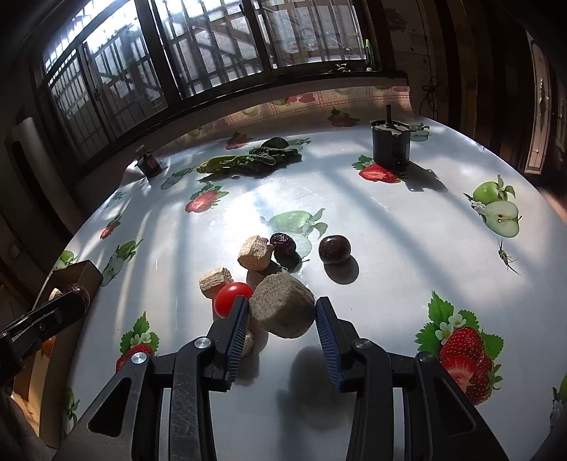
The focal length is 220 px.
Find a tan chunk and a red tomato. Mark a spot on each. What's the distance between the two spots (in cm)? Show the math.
Tan chunk: at (254, 255), depth ~ 17.5 cm
Red tomato: at (229, 292), depth ~ 15.1 cm
Offset in the image plane ~ 3.0 cm
Depth offset = 17.5 - 15.1 = 2.4 cm
Straight-line distance = sqrt(offset in the image plane**2 + depth offset**2) = sqrt(3.0**2 + 2.4**2) = 3.8 cm
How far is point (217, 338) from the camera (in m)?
0.083
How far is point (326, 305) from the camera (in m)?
0.107
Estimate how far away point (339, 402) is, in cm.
10.3
